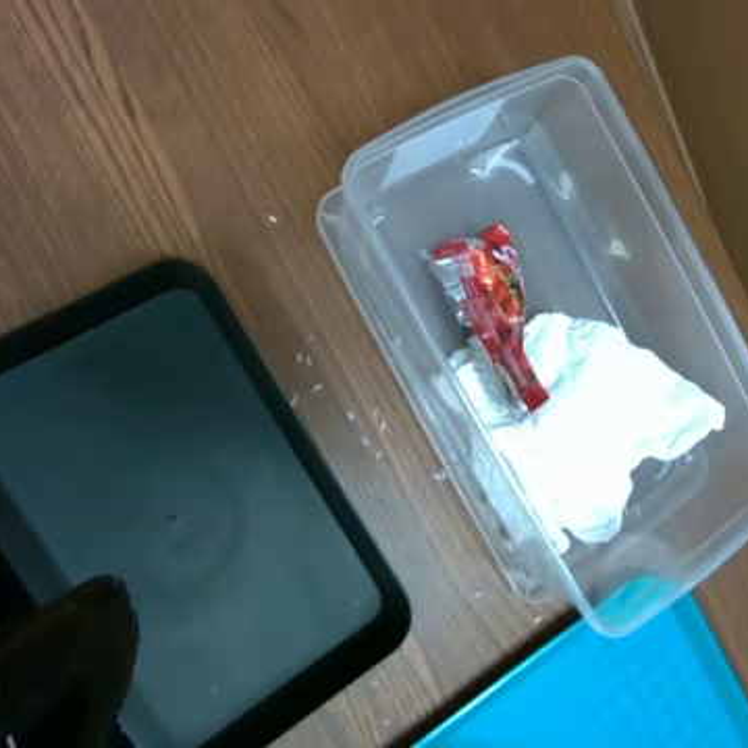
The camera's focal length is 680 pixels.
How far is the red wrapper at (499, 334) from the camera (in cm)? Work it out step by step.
Actual size ≈ 11.8 cm
Endpoints: (468, 240), (521, 399)
Size in the image = √((521 − 468)² + (399 − 240)²) = 168 px
Distance = focal length × actual size / size in the image = 680 × 11.8 / 168 = 47.8 cm
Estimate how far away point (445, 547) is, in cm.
46.9
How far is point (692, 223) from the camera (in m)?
0.572
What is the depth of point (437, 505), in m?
0.469
